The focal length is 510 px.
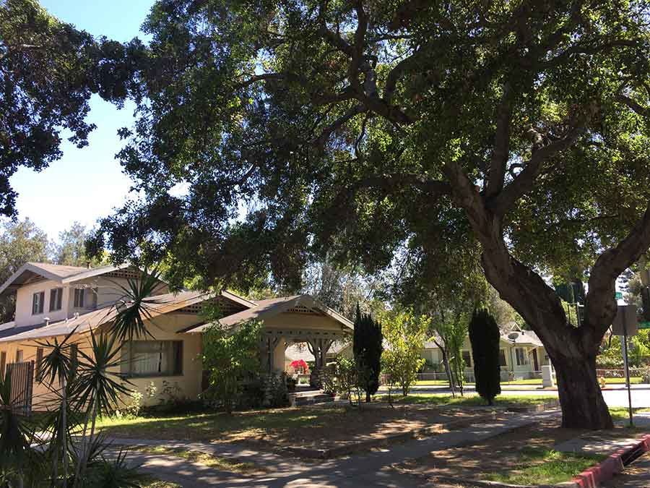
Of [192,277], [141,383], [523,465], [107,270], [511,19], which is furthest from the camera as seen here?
[107,270]

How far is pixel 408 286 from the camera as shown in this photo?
57.5 feet

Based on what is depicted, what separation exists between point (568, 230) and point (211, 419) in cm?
1295

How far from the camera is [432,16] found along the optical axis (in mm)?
9953

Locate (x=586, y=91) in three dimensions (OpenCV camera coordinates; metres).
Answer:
(5.65, -3.30, 11.12)

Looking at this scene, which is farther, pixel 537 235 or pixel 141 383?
pixel 141 383

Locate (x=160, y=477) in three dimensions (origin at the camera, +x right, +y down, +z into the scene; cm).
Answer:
(-266, 378, 833)

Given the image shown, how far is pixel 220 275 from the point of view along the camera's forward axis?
13.1 metres

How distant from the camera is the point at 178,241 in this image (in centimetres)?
1245

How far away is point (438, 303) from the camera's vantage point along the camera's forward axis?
20266 mm

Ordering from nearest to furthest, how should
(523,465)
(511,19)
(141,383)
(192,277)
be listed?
1. (523,465)
2. (511,19)
3. (192,277)
4. (141,383)

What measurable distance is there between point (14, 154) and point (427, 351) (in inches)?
1727

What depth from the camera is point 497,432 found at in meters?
12.7

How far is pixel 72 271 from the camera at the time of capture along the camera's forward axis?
2561 centimetres

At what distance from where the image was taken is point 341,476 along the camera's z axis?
853 cm

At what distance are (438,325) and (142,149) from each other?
19316 millimetres

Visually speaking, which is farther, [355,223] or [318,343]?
[318,343]

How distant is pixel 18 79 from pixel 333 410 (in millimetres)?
13934

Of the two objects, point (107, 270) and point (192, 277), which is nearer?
point (192, 277)

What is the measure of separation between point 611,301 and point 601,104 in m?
4.72

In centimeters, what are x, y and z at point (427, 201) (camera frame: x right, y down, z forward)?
(309, -128, 1541)

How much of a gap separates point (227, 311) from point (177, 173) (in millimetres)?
12250

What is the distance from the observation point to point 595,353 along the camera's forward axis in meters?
12.5
